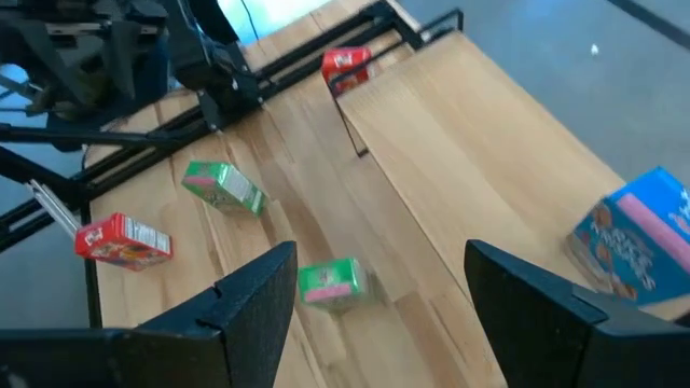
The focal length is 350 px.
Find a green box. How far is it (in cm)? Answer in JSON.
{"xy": [214, 179], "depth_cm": 50.0}
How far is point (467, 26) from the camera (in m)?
1.83
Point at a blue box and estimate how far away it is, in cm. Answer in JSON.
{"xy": [629, 241], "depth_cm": 23.1}
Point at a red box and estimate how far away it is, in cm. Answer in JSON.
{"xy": [115, 241], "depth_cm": 51.8}
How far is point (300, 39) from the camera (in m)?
0.77
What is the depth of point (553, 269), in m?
0.33
